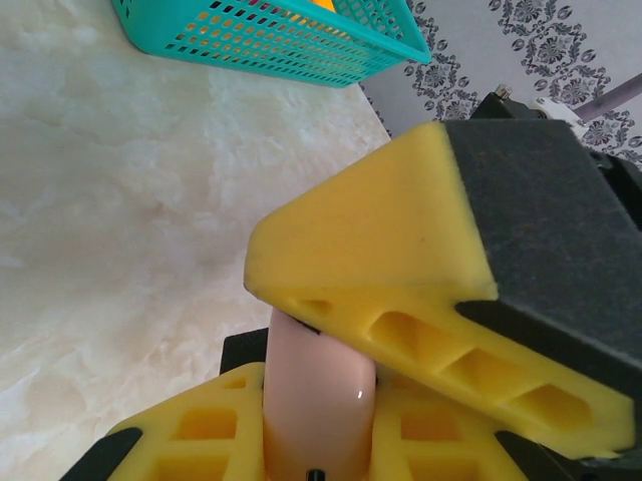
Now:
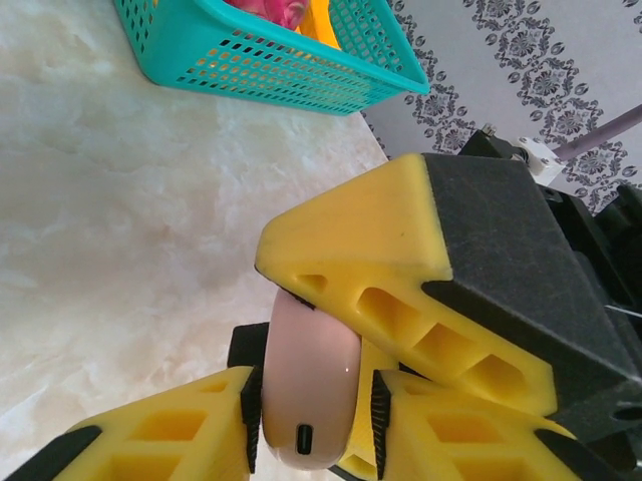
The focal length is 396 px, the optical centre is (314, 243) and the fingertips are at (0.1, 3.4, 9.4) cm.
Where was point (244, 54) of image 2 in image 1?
[236, 18]
